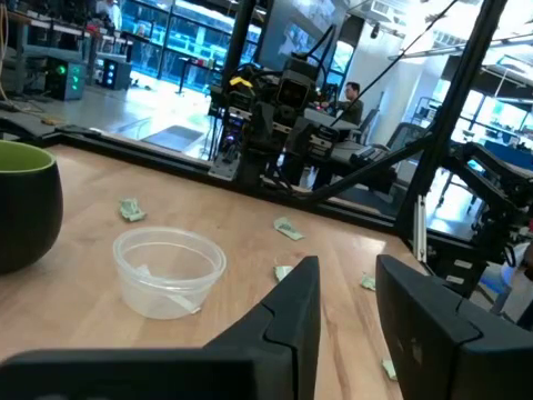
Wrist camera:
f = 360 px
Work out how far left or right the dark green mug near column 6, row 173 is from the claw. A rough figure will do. left by 26 cm
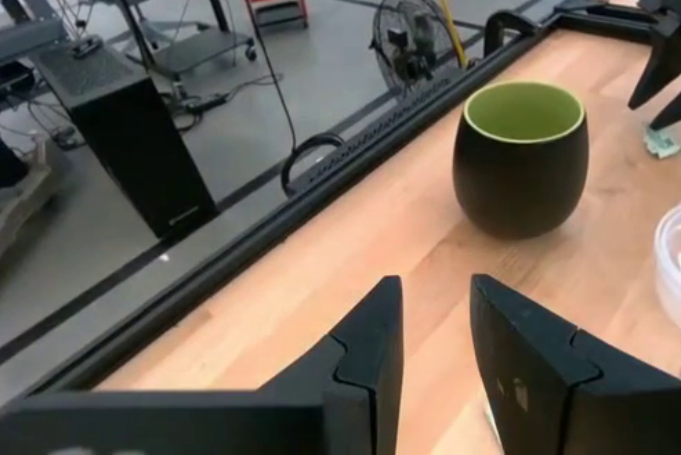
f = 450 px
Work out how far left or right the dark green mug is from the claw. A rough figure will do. right by 8 cm
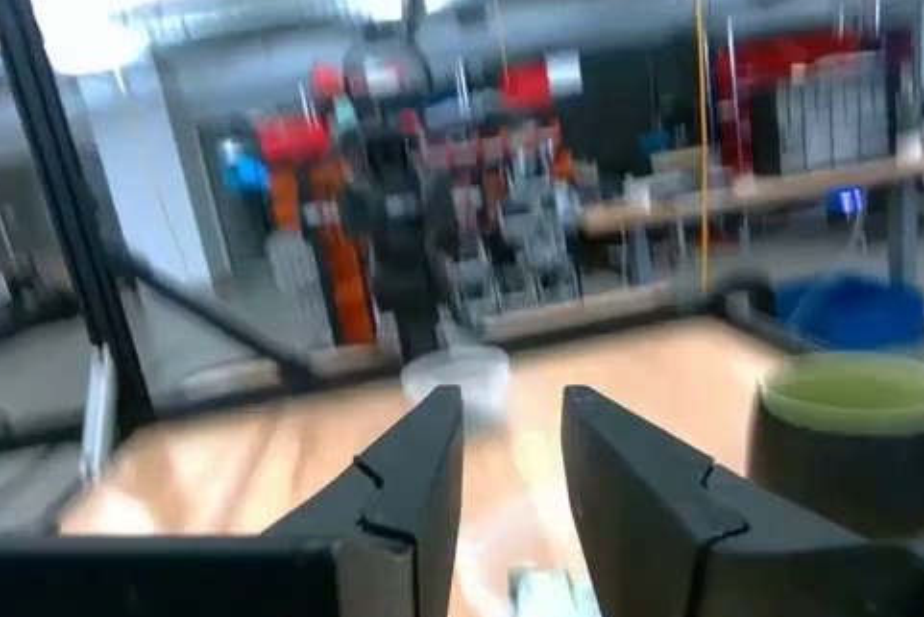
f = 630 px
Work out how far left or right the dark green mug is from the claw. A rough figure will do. right by 18 cm
